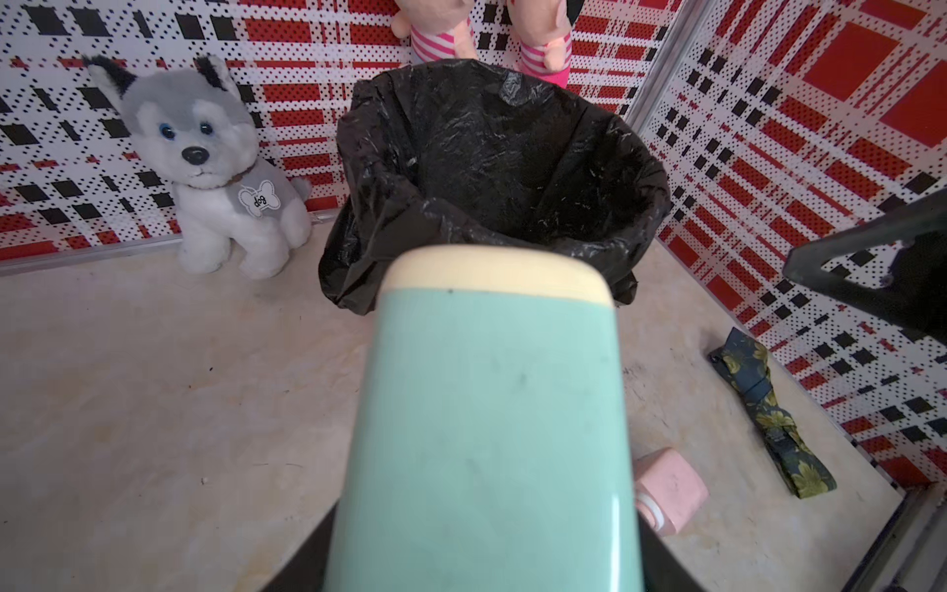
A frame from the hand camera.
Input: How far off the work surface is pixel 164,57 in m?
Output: 0.205
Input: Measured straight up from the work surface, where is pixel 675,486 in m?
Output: 0.080
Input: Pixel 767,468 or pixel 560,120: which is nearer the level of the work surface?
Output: pixel 767,468
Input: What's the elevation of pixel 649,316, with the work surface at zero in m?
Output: 0.000
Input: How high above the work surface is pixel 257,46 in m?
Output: 0.218
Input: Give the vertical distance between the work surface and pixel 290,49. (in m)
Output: 0.215
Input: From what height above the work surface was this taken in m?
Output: 0.409
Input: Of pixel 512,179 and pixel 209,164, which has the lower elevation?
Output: pixel 209,164
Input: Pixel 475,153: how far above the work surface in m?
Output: 0.216
